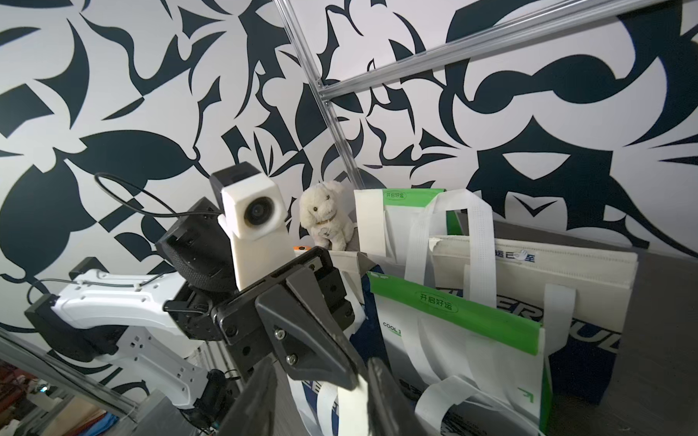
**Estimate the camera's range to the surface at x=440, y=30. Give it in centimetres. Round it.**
55

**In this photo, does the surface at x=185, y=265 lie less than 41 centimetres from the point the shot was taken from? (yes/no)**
Yes.

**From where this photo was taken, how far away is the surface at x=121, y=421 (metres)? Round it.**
0.70

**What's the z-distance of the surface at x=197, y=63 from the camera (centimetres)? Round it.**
67

